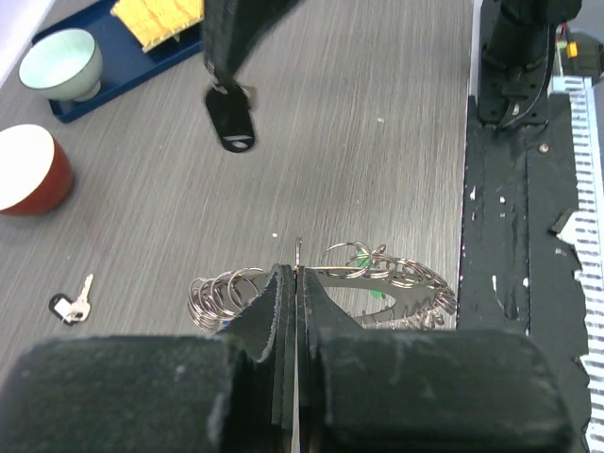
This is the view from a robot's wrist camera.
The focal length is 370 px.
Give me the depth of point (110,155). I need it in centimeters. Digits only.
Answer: 48.7
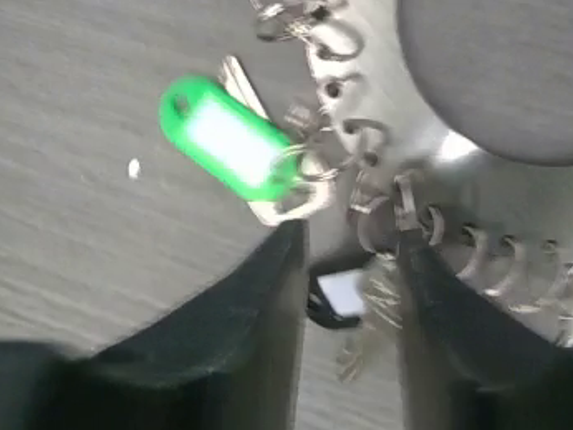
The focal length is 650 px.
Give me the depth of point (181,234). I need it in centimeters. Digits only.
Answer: 21.0
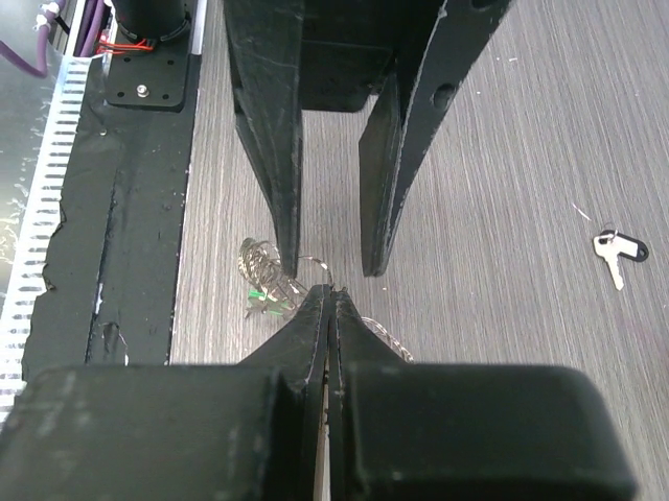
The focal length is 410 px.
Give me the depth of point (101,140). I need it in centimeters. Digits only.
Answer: 36.2
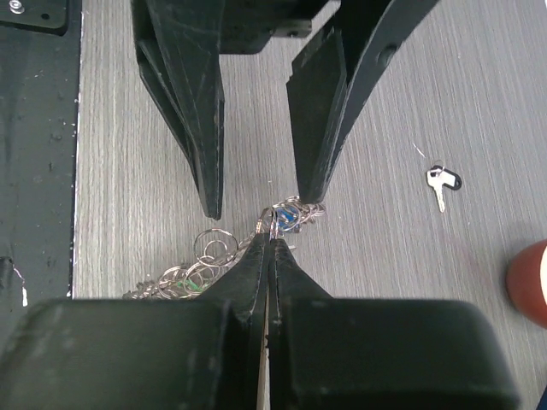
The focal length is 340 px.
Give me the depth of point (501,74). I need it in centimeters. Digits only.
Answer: 49.1
